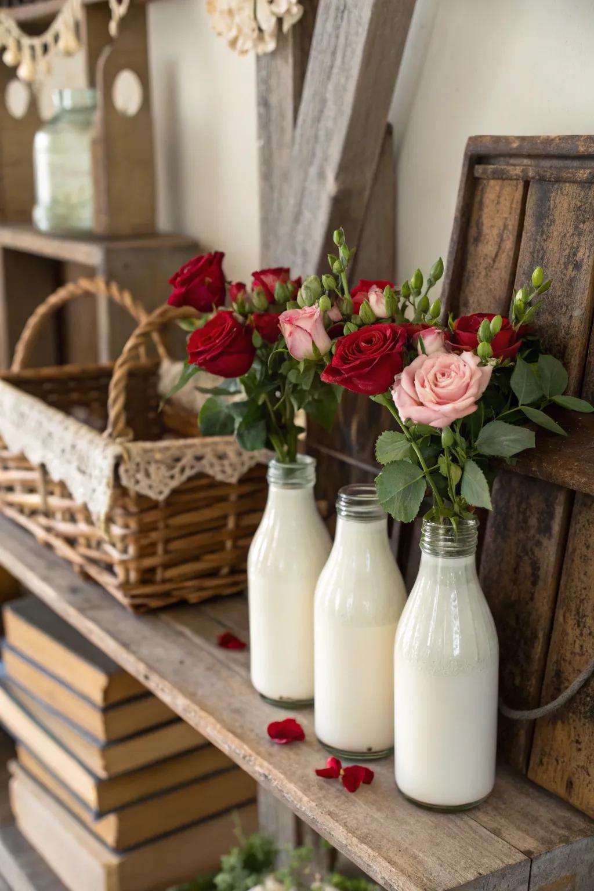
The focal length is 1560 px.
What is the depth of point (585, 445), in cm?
110.2
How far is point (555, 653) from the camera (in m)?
1.15
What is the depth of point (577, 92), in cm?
123.9
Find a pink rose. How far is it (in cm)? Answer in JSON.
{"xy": [440, 387], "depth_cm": 104.0}
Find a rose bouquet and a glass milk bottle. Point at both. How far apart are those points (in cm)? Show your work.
Rose bouquet: pixel (254, 353), depth ≈ 122.0 cm
Glass milk bottle: pixel (447, 677), depth ≈ 110.0 cm
Difference across the image ≈ 27.4 cm
Depth difference = 122.0 - 110.0 = 12.0 cm
Straight-line distance = √(difference across the image² + depth difference²) = √(27.4² + 12.0²) = 29.9 cm
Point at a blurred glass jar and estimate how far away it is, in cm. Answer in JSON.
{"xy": [65, 164], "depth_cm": 189.7}
